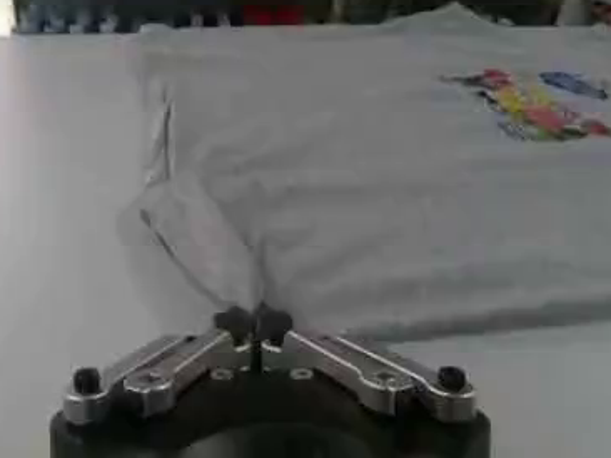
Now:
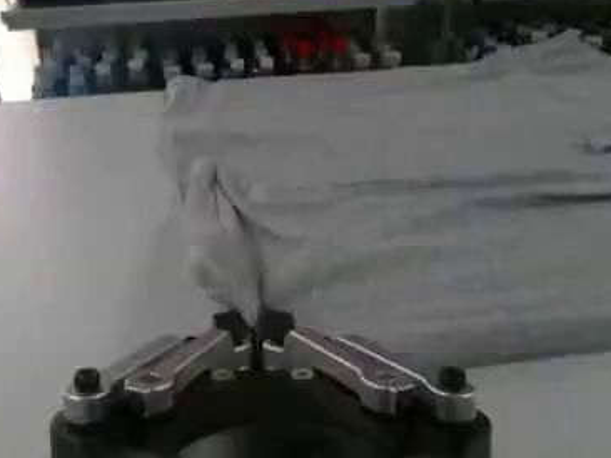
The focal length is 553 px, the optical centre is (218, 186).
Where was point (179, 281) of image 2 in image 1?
[127, 145]
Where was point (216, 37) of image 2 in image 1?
[183, 9]
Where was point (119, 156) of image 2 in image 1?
[88, 74]
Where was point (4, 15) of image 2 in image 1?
out of view
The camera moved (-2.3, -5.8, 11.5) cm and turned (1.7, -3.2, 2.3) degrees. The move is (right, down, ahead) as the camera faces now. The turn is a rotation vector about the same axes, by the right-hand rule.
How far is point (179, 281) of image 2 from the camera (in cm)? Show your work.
Match in image 1: (127, 145)
Lens distortion: small
With the camera's turn undone = (127, 145) rotated by (-1.7, 3.2, -2.3) degrees = (157, 165)
Disparity in y = 165 - 281 = -116 px
Pixels from centre = 165 - 186 = -21 px
Depth = (focal length × move down - pixels from centre × move ahead) / disparity = (553 × (-5.8) - (-21) × 11.5) / (-116) = (-3207.4 - (-241.5)) / (-116) = -2965.9 / (-116) = 25.6 cm
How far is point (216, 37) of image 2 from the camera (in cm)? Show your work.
Match in image 1: (183, 9)
Lens distortion: small
With the camera's turn undone = (183, 9) rotated by (-1.7, 3.2, -2.3) degrees = (207, 28)
Disparity in x = 207 - 216 = -9 px, too small to triangulate
Depth by eye ≈ 140.9 cm
